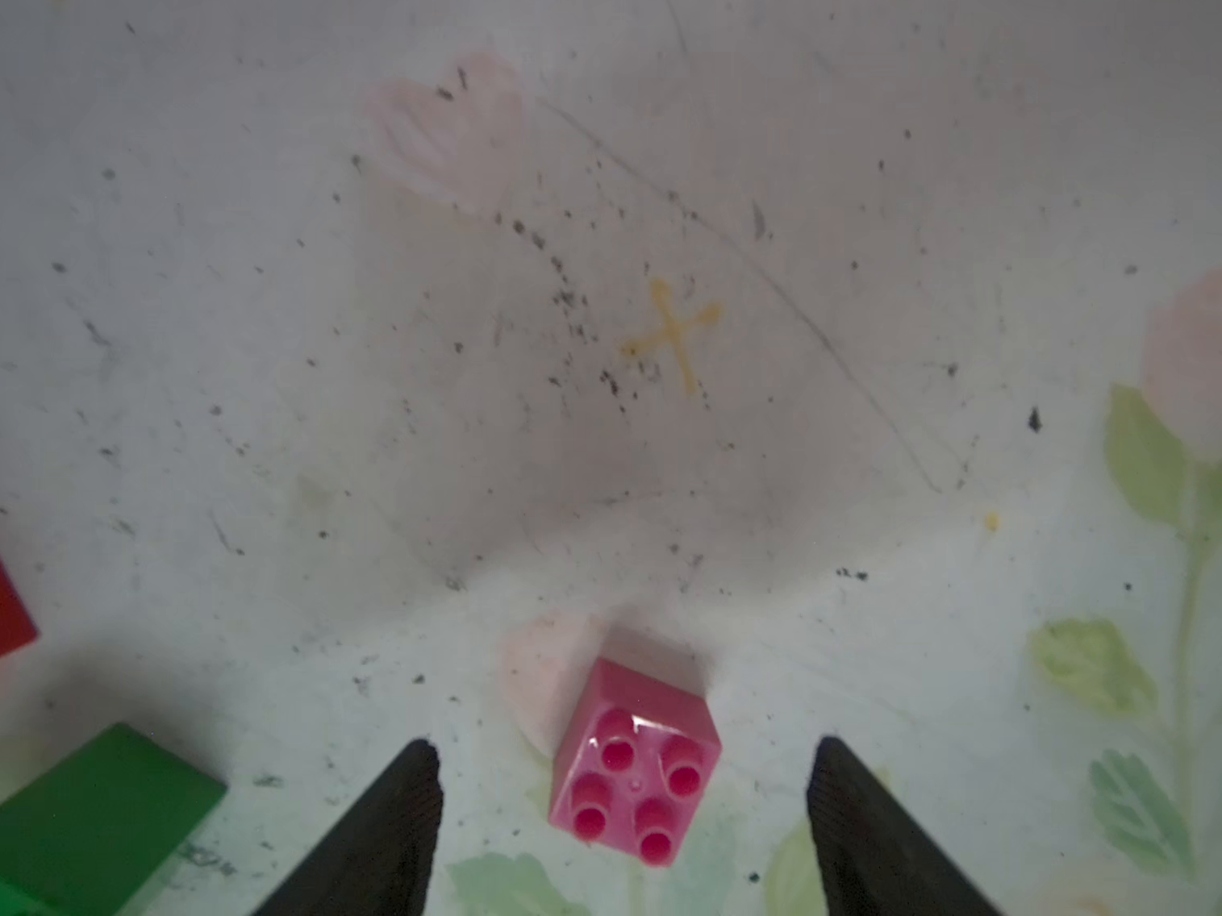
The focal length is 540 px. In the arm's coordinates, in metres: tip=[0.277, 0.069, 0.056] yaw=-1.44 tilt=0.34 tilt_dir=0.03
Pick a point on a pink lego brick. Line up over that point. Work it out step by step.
Pink lego brick: pixel (636, 764)
Spot straight below the gripper: (621, 638)
Gap right in the image ≈ 0.002 m
Gap up in the image ≈ -0.019 m
Image right, in the arm's axes = (cos(yaw), sin(yaw)) = (cos(-1.44), sin(-1.44)) = (0.130, -0.991)
Image up, in the arm's axes = (-sin(yaw), cos(yaw)) = (0.991, 0.130)
Move = gap right · image right + gap up · image up = 0.002 · (0.130, -0.991) + (-0.019) · (0.991, 0.130) = (-0.019, -0.004) m
Target = tip + move = (0.277, 0.069) + (-0.019, -0.004) = (0.258, 0.065) m
Distance to move = √((-0.019)² + (-0.004)²) = 0.019 m
Already lined up (within 0.02 m)? 0.019 < 0.02, so yes
